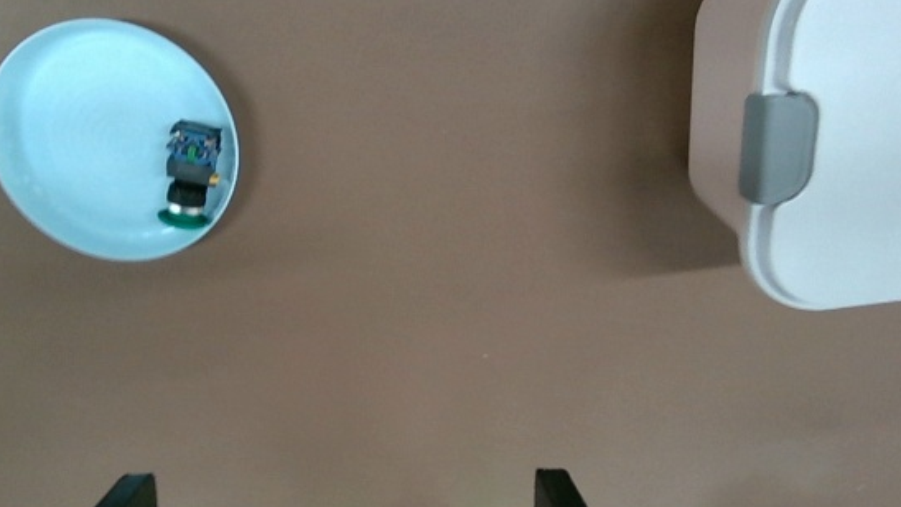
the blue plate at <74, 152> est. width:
19 centimetres
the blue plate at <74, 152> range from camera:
49 centimetres
